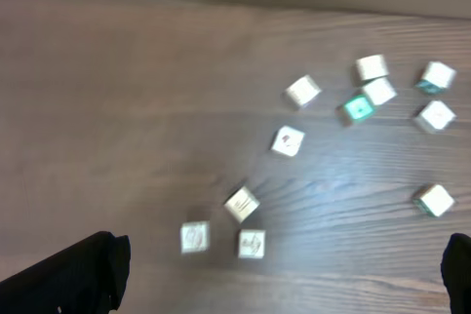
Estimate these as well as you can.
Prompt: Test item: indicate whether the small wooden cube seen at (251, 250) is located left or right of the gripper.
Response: Left, I think.

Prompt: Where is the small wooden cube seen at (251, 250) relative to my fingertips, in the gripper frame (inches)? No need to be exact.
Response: Move 1 inch left, 9 inches down and 8 inches forward.

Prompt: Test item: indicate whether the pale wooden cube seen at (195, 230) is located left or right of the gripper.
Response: Left, I think.

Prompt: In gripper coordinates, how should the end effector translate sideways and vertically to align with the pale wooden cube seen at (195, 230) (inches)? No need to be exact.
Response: In the gripper frame, pointing the fingers straight at the pale wooden cube seen at (195, 230) calls for a shift of 4 inches left and 8 inches down.

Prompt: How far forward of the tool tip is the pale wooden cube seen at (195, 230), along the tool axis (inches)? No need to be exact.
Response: 9 inches along the approach axis.

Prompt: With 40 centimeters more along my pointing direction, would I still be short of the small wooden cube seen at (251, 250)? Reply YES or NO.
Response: NO.

